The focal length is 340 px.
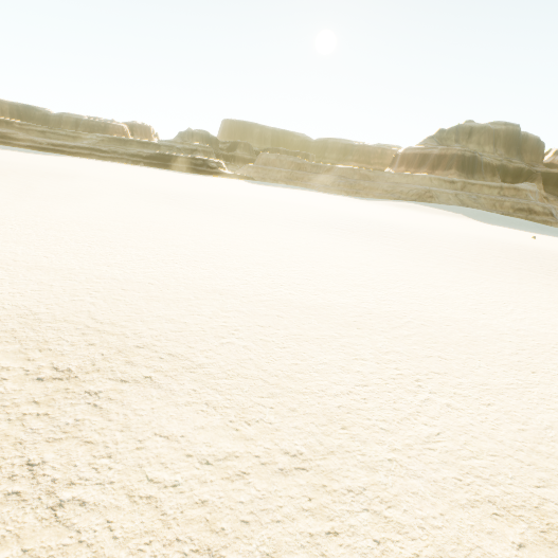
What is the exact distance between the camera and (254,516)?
11.3 ft

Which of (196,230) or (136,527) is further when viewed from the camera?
(196,230)

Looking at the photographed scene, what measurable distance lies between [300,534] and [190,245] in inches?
476

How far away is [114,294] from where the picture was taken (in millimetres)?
8085

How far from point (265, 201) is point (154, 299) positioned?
3447cm

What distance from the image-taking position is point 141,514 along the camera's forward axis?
327cm

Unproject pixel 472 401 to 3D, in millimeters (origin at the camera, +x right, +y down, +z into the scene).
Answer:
(3362, 2137, 6088)

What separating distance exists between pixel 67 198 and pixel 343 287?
19624 mm

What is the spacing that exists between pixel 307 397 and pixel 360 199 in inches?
2999

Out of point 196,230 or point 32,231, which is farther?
point 196,230

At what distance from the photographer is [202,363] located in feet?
19.3

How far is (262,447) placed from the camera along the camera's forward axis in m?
4.32

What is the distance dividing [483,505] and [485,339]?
5836 millimetres

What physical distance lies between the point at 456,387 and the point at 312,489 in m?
3.94

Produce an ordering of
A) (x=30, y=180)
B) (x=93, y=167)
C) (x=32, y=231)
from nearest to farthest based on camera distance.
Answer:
1. (x=32, y=231)
2. (x=30, y=180)
3. (x=93, y=167)

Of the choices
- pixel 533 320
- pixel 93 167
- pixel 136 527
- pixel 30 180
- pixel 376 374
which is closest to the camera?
pixel 136 527

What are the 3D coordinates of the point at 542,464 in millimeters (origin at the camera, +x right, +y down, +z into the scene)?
(3622, 2551, 4870)

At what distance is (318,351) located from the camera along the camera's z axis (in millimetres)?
6975

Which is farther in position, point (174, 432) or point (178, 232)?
point (178, 232)

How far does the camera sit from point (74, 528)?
304 centimetres

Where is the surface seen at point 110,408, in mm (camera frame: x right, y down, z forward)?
(-2285, 1745, 4524)

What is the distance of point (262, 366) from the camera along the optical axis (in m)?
6.08

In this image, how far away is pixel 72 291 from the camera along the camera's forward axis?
7881 mm
